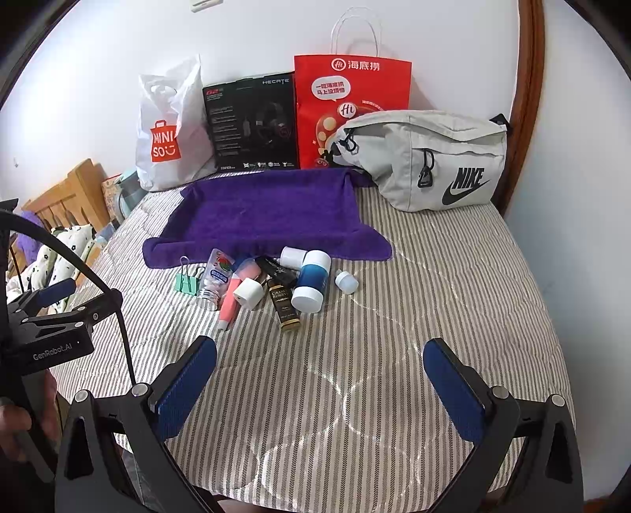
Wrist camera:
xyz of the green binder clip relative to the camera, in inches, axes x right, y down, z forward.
(-7.6, 0.9, 12.3)
